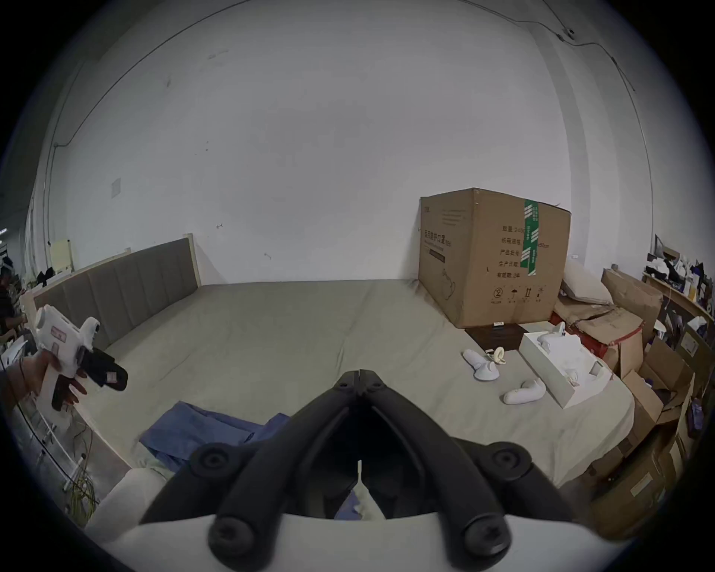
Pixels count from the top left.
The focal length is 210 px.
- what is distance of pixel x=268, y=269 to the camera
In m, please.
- about 1.262 m
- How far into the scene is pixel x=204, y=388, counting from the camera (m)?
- about 0.420 m
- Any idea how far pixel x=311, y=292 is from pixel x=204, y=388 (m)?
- about 0.725 m
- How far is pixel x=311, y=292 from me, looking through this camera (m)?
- about 1.086 m
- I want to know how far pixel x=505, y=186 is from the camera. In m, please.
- about 1.078 m
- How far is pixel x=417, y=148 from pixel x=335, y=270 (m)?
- about 0.889 m
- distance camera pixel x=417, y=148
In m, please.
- about 1.032 m
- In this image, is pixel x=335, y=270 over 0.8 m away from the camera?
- yes
